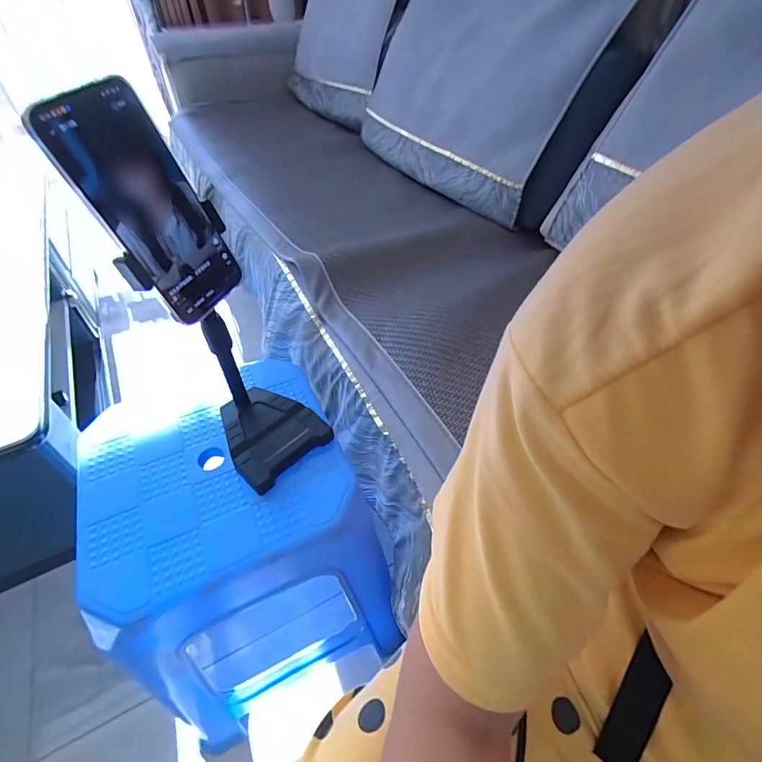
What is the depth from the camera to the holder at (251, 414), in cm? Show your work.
Edge pixels: (114, 260), (308, 453)
Actual size parallel to the image plane ≈ 26.0 cm
Size in pixels = √((308 − 114)² + (453 − 260)²) = 274 px
Focal length ≈ 420 px
Distance = focal length × actual size ÷ size in pixels = 420 × 26.0 ÷ 274 = 39.9 cm
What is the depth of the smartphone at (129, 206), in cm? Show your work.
Edge pixels: (59, 93), (208, 315)
Actual size parallel to the image plane ≈ 19.1 cm
Size in pixels = √((208 − 59)² + (315 − 93)²) = 267 px
Distance = focal length × actual size ÷ size in pixels = 420 × 19.1 ÷ 267 = 30.0 cm
